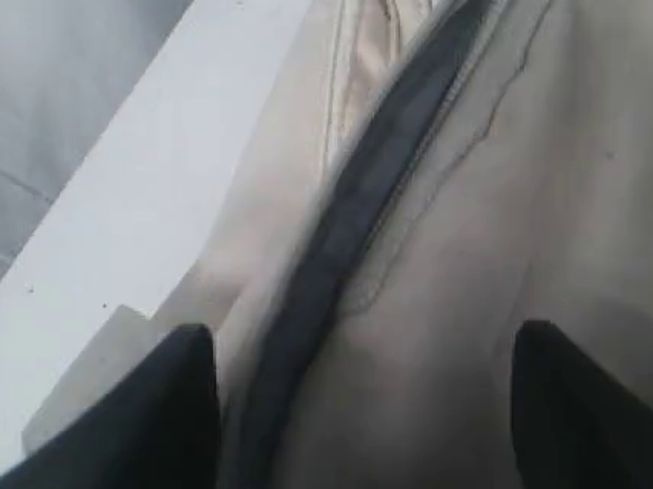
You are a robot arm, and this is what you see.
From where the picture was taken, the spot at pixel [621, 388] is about 9 cm away.
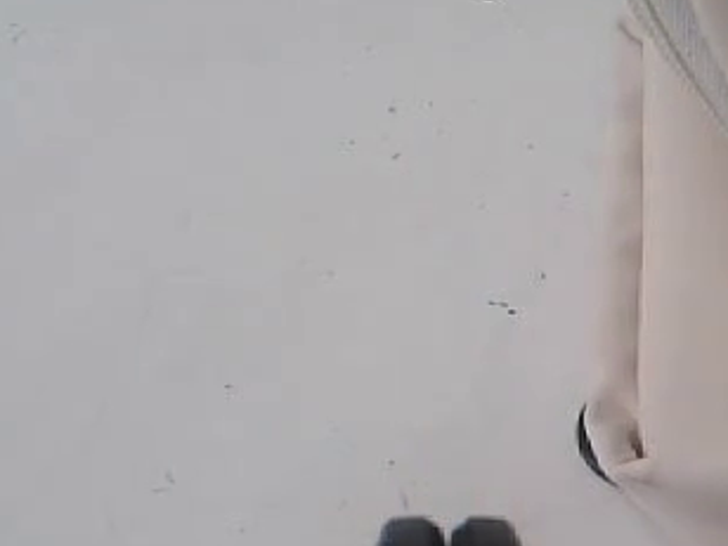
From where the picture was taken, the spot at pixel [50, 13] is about 46 cm away.
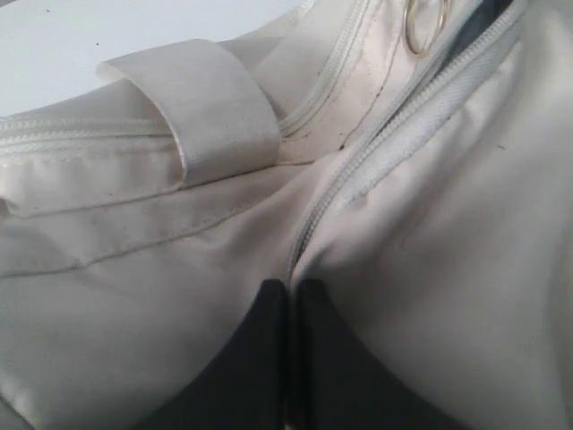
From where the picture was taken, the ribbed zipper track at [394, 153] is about 14 cm away.
